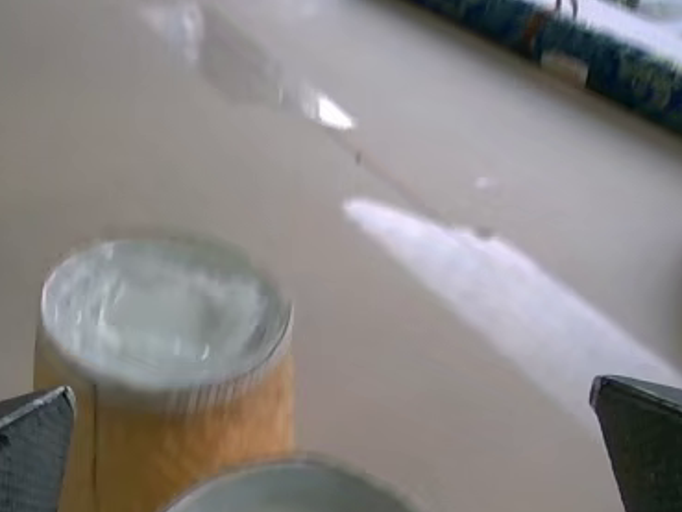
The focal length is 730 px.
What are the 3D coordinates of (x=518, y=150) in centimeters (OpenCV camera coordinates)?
(10.0, -5.9, 43.2)

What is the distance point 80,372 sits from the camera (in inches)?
5.24

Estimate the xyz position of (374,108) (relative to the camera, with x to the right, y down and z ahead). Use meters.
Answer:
(0.019, -0.087, 0.447)

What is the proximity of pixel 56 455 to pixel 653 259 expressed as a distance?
0.32 m

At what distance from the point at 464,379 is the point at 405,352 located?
0.02 metres

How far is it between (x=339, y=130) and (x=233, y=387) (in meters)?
0.29

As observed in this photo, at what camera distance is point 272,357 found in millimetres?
146

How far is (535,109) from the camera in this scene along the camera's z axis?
486 mm

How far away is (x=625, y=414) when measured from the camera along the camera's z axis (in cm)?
9.6

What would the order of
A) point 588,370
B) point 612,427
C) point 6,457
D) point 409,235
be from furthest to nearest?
1. point 409,235
2. point 588,370
3. point 612,427
4. point 6,457

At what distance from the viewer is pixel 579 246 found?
1.145 feet

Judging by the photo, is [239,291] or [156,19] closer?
[239,291]

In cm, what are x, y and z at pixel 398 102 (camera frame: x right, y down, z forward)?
(3.4, -9.3, 46.2)

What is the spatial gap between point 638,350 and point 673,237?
101 mm

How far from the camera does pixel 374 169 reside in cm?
38.5

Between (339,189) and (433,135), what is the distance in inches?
3.67

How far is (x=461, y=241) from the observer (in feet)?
1.11

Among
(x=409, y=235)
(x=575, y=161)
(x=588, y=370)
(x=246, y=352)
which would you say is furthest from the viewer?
(x=575, y=161)

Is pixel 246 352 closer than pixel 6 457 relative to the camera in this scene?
No

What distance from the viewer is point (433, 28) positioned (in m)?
0.58

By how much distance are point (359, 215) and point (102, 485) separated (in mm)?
218

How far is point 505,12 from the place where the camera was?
1.787 ft

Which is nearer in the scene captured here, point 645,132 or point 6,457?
point 6,457
